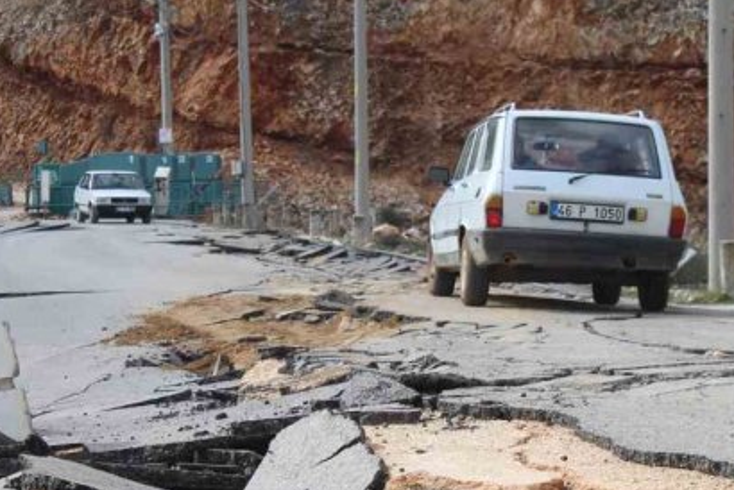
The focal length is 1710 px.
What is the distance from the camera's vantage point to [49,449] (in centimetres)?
826

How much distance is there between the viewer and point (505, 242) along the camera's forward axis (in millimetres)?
15709

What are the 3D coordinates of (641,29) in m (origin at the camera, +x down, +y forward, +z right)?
(-7.26, 57.22, 9.24)

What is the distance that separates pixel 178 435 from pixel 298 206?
44.1 metres

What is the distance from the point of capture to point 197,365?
13069 mm

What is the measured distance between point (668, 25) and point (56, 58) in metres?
22.7

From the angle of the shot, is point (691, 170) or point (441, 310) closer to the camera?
point (441, 310)

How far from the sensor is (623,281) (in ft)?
53.9

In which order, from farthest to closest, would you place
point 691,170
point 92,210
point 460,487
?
point 691,170, point 92,210, point 460,487

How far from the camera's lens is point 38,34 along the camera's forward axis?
64.2 meters

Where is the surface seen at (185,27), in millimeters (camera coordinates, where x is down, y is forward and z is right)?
(-7740, 61046, -6457)

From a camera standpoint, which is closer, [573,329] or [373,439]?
[373,439]

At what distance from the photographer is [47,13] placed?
64.5m

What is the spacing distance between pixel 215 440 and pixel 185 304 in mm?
10065

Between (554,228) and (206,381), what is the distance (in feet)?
16.9

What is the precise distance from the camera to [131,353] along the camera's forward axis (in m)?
14.0

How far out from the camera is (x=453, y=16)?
58987 millimetres

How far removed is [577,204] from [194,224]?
27773 mm

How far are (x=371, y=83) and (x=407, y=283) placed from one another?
38610mm

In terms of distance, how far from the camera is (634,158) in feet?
53.4

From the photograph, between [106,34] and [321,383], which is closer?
[321,383]

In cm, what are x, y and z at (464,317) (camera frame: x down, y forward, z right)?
(65, 1536, 88)

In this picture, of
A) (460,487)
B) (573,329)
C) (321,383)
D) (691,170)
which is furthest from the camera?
(691,170)
